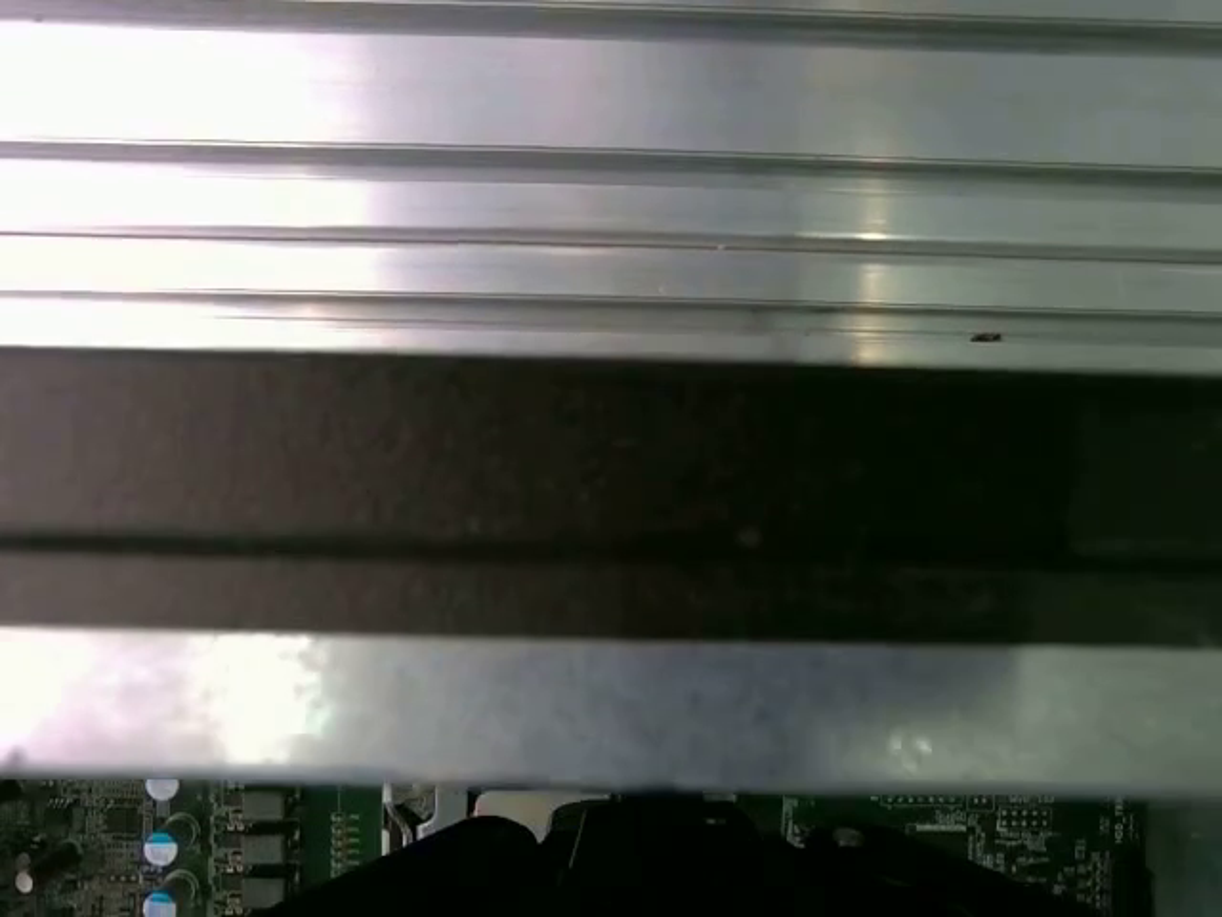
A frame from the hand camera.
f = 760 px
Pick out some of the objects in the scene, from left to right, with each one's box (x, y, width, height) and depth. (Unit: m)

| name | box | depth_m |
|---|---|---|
| green circuit board | [0, 779, 382, 138] | 0.180 |
| green circuit board | [739, 795, 410, 122] | 0.183 |

